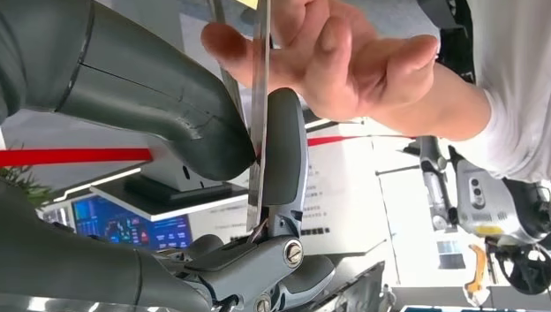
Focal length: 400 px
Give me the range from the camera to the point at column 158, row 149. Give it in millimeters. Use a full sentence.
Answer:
Measured from the camera, the point at column 158, row 149 is 1254mm away.
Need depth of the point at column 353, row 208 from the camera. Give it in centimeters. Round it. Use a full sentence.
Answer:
The point at column 353, row 208 is at a depth of 465cm.
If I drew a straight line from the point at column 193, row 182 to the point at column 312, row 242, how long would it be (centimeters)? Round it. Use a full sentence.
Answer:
A string stretched from the point at column 193, row 182 to the point at column 312, row 242 would measure 388cm.
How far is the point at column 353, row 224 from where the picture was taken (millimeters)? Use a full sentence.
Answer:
From the lens, the point at column 353, row 224 is about 4652mm away.
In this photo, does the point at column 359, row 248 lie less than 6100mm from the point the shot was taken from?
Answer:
Yes.
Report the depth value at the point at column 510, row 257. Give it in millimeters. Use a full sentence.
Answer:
Relative to the camera, the point at column 510, row 257 sits at a depth of 1628mm.
